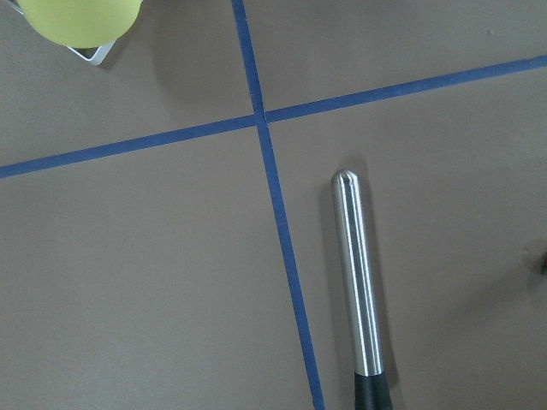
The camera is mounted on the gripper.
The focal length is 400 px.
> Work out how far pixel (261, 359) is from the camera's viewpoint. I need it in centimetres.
35.7 centimetres.
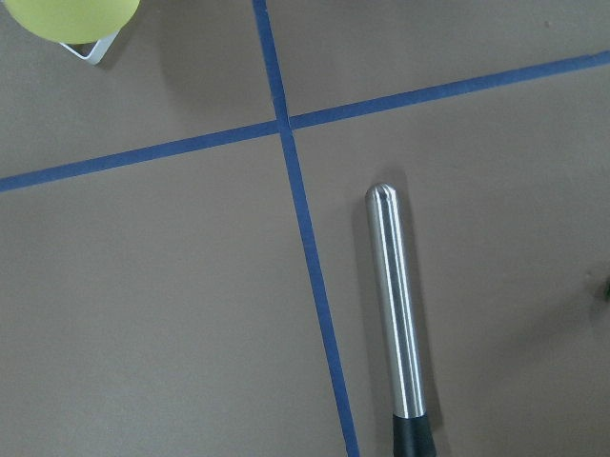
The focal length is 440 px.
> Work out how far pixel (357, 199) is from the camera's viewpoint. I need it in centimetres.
33.7 centimetres.
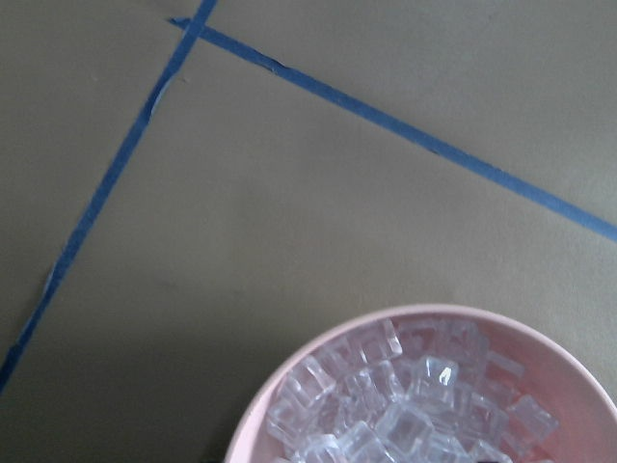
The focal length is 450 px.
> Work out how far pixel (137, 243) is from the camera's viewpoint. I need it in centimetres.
31.2 centimetres.
